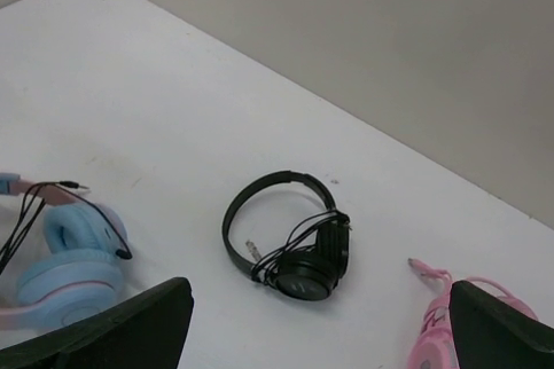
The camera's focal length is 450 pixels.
The Euclidean distance from the gripper fingertips to the blue ear cup seen at x=71, y=226 is 0.391m.
